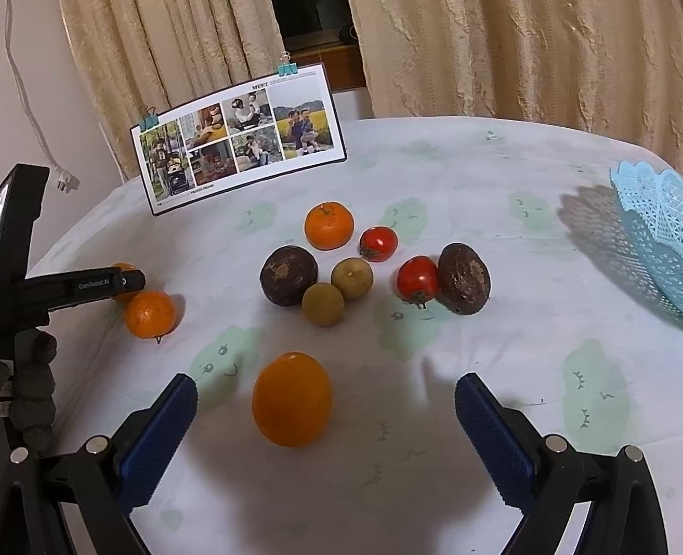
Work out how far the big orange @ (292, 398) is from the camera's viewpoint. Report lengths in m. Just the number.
0.125
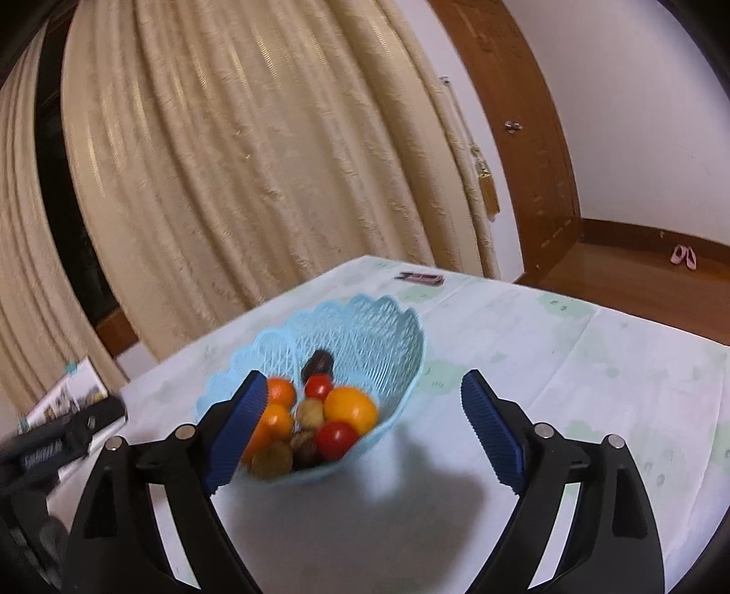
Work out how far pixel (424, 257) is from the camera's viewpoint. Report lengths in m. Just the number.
0.899
